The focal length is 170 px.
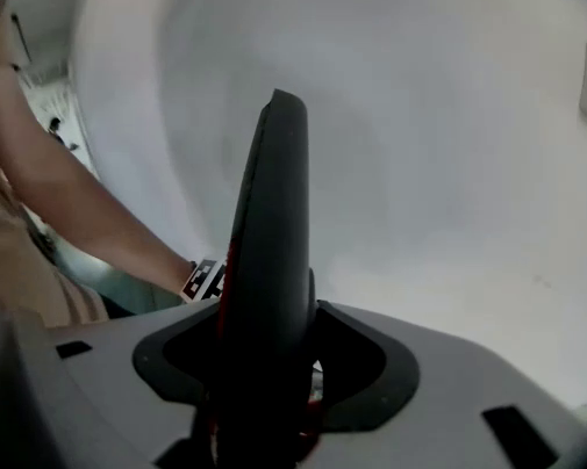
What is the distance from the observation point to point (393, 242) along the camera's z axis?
24.1 centimetres

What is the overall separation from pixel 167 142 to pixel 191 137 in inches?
4.57

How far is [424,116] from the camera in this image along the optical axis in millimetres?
134

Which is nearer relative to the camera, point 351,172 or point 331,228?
point 351,172

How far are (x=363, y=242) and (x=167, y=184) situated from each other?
1.886 feet

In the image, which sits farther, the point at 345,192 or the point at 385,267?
the point at 385,267

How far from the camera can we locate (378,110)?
153mm

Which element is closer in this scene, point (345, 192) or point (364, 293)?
point (345, 192)

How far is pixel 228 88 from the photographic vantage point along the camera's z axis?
210 mm

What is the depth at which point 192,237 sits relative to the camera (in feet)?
1.89

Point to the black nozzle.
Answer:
[269,224]

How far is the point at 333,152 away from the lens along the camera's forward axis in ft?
0.68

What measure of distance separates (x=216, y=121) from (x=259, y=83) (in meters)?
0.12

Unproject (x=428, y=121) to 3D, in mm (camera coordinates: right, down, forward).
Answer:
(141, -112, 135)

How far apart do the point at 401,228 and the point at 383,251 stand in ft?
0.17

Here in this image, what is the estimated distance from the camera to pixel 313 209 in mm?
279

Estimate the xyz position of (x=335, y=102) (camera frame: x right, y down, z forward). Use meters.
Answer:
(0.051, -0.150, 0.169)

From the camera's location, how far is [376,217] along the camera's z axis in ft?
0.77
